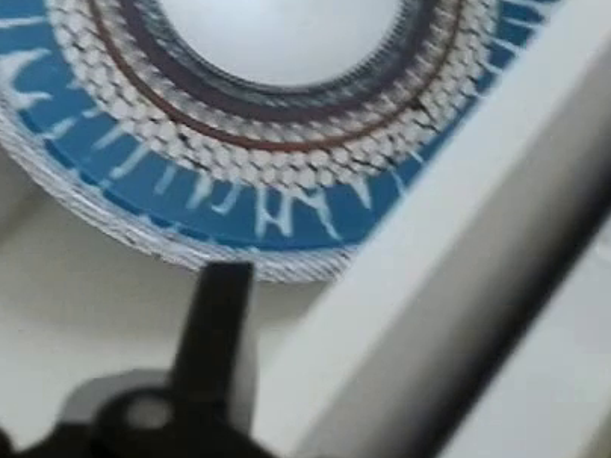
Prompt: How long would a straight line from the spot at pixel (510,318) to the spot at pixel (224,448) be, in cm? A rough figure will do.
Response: around 25 cm

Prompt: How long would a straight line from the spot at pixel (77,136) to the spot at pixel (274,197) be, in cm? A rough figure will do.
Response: around 13 cm

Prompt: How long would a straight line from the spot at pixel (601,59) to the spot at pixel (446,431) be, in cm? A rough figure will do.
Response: around 12 cm

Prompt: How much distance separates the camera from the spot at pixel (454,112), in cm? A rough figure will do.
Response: around 73 cm

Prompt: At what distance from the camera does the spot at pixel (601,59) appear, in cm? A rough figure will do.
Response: around 30 cm

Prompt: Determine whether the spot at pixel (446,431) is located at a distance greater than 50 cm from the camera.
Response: no

